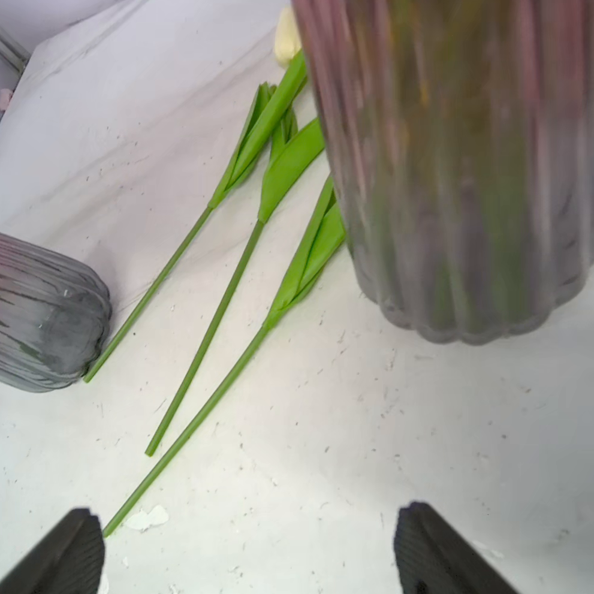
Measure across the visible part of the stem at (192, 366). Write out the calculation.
Real size ≈ 16.6 cm
Opposite edges: (149, 456), (263, 222)
Size in the image = √((263 − 149)² + (456 − 222)²) = 260 px
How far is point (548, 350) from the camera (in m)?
0.179
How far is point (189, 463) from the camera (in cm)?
24.8
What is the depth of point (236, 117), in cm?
34.5
